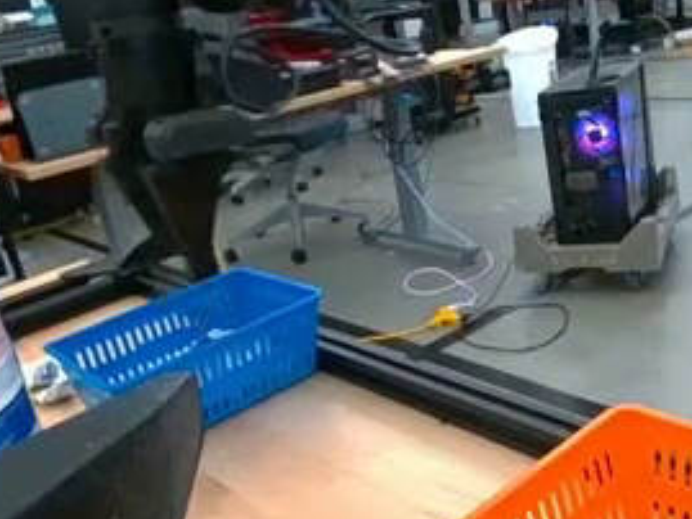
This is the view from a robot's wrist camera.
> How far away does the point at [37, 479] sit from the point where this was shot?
It's about 7.7 centimeters away.
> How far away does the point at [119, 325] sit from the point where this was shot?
It's about 57.7 centimeters away.
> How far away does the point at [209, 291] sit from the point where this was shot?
It's about 62.0 centimeters away.
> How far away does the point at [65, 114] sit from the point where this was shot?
It's about 200.3 centimeters away.
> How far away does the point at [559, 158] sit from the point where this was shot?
It's about 245.4 centimeters away.
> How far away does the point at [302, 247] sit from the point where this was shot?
It's about 332.2 centimeters away.
